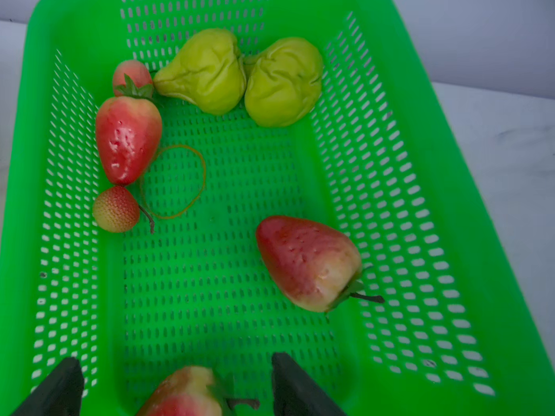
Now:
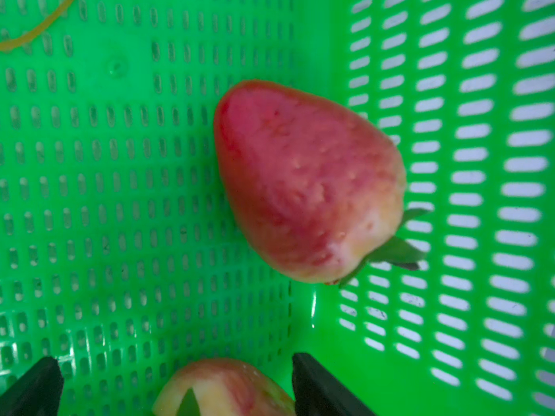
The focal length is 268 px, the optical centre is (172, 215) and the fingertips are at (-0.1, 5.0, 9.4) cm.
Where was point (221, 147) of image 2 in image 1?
[260, 246]
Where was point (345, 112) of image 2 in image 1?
[314, 224]
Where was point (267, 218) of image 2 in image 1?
[281, 274]
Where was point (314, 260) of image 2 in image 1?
[306, 291]
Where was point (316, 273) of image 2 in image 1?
[311, 300]
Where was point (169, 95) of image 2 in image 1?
[237, 226]
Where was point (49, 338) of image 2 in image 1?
[184, 342]
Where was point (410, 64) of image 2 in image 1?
[357, 198]
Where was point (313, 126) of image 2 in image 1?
[298, 231]
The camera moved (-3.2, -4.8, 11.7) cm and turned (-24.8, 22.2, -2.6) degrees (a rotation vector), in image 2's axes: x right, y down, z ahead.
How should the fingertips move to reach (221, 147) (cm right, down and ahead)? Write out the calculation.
In image 1: (260, 246)
Lens distortion: small
Without the rotation = (260, 246) rotated by (24.8, -22.2, 2.6) degrees = (154, 128)
Shift in x = 154 - 221 = -67 px
Pixels from centre = 154 - 172 = -18 px
Depth = (focal length * move right - pixels from centre * move ahead) / shift = (268 * (-3.2) - (-18) * 11.7) / (-67) = (-857.6 - (-210.6)) / (-67) = -647 / (-67) = 9.7 cm
Right of the camera ≈ 1.7 cm
Down from the camera ≈ -2.3 cm
From the fingertips = (right, down, depth) - fingertips = (1.7, -2.3, 9.7) - (-0.1, 5.0, 9.4) = (1.8, -7.3, 0.3) cm
Between the fingers? no
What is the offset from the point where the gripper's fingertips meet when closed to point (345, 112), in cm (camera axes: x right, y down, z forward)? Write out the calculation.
In image 1: (314, 224)
Lens distortion: small
Without the rotation = (314, 224) rotated by (24.8, -22.2, 2.6) degrees = (205, 111)
Shift in x = 205 - 345 = -140 px
Pixels from centre = 205 - 172 = 33 px
Depth = (focal length * move right - pixels from centre * move ahead) / shift = (268 * (-3.2) - 33 * 11.7) / (-140) = (-857.6 - 386.1) / (-140) = -1243.7 / (-140) = 8.9 cm
Right of the camera ≈ 5.7 cm
Down from the camera ≈ -3.2 cm
From the fingertips = (right, down, depth) - fingertips = (5.7, -3.2, 8.9) - (-0.1, 5.0, 9.4) = (5.8, -8.2, -0.5) cm
Between the fingers? no
